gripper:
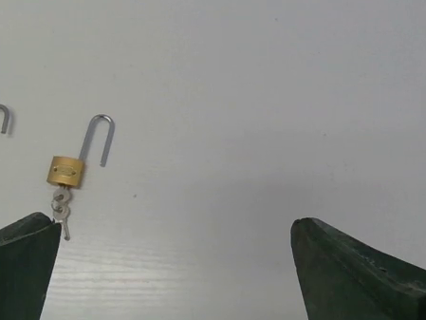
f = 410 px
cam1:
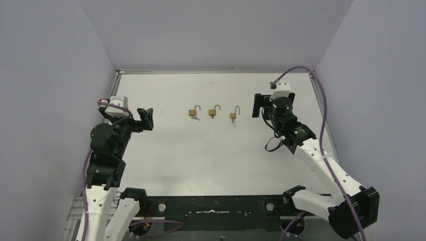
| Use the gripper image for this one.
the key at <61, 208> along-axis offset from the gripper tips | 140 mm |
